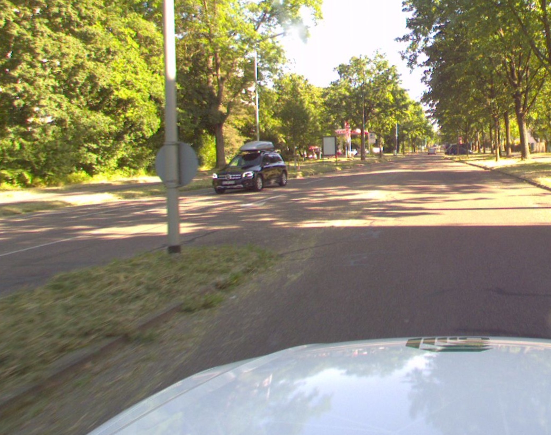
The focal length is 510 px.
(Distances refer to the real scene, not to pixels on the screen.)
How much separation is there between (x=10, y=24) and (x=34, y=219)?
50.9 ft

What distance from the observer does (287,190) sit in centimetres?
2194

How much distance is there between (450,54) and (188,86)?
19221mm

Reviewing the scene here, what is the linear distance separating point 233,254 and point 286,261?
2.36 ft

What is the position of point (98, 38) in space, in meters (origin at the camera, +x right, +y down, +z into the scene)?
(-8.97, -9.66, 30.95)

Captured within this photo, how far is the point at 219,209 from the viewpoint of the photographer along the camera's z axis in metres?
15.7

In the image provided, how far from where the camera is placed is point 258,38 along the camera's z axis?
40.1 meters

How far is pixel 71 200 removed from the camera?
21914 mm

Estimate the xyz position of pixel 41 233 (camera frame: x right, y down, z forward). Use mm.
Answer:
(-4602, 216, 13158)

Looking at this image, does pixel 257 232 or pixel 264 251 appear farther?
pixel 257 232

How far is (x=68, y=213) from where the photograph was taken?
17.9 m

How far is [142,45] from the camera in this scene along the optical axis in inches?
1482

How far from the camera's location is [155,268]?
6.96 m

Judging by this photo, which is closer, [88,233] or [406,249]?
[406,249]

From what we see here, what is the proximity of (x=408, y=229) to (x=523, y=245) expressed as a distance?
2399mm

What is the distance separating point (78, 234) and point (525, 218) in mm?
9187

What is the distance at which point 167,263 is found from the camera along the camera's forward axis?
7123 millimetres

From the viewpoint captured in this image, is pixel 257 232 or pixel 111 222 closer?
pixel 257 232

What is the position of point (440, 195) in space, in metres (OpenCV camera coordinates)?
(5.00, -0.55, 15.09)

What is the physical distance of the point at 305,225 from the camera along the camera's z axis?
1061cm

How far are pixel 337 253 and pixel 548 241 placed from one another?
323cm

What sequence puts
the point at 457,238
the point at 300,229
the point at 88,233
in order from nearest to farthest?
the point at 457,238 < the point at 300,229 < the point at 88,233

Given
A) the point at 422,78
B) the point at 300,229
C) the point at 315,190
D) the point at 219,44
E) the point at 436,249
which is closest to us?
the point at 436,249
